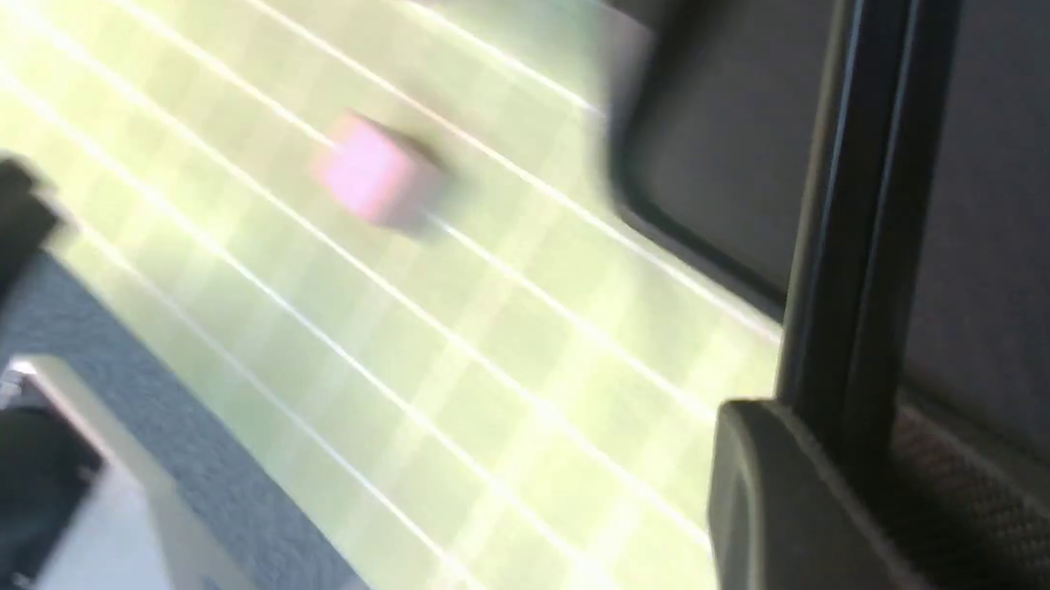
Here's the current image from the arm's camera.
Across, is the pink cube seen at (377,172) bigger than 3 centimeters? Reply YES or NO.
YES.

